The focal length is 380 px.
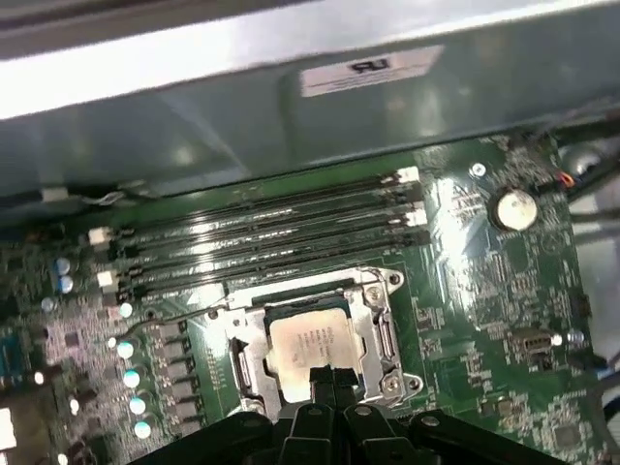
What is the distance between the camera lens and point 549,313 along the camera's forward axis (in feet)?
0.654

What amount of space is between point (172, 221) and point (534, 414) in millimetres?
214

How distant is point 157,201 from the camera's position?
7.67 inches

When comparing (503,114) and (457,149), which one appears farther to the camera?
(457,149)

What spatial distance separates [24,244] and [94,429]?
103 millimetres

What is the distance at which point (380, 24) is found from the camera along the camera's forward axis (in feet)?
0.231

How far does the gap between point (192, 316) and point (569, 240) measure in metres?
0.200

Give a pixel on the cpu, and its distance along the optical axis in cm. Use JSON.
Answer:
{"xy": [305, 336], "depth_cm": 19.0}

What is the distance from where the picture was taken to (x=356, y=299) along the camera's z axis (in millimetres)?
191

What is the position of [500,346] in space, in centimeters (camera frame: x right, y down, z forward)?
(10.0, 5.7, 20.0)

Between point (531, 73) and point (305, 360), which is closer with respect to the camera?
point (531, 73)

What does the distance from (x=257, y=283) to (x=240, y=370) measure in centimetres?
4.4

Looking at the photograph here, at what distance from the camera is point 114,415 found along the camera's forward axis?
199 millimetres

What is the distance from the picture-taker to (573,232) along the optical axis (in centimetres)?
19.8

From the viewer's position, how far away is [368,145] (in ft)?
0.583

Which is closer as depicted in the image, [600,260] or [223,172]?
[223,172]

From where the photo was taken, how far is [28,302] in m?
0.197

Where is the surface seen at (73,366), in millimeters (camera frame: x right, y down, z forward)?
(-123, 67, 198)
